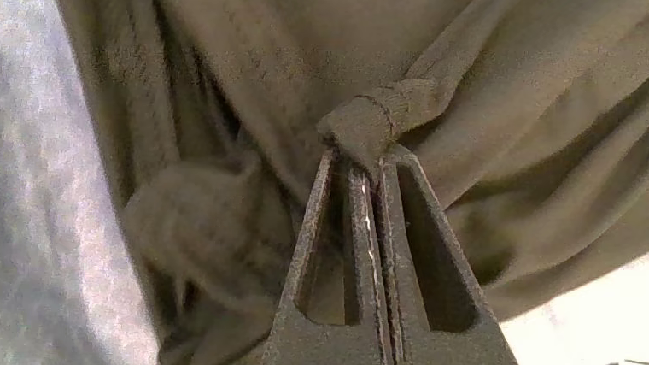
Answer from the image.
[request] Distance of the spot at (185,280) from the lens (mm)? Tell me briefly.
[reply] Estimated at 152mm.
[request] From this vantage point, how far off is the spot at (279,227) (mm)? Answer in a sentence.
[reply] I'd say 152mm.
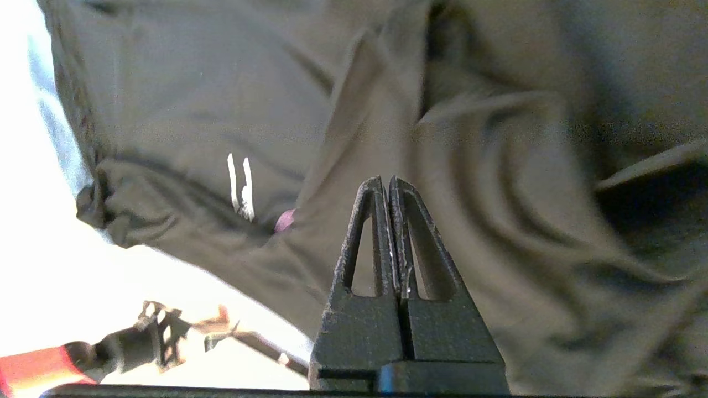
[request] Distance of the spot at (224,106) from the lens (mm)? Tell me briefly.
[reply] Estimated at 278mm.
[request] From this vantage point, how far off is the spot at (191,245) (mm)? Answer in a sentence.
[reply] I'd say 365mm.
